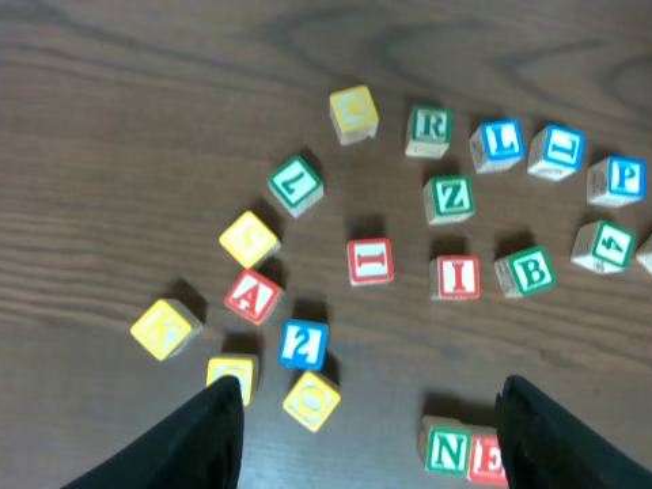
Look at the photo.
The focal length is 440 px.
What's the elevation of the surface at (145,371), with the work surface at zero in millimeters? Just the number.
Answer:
0
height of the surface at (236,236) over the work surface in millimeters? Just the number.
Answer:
30
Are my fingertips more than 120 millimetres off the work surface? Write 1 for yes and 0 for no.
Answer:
1.
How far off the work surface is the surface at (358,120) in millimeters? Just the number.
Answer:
30
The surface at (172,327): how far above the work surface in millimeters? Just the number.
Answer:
30
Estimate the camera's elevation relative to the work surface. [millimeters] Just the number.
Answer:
342
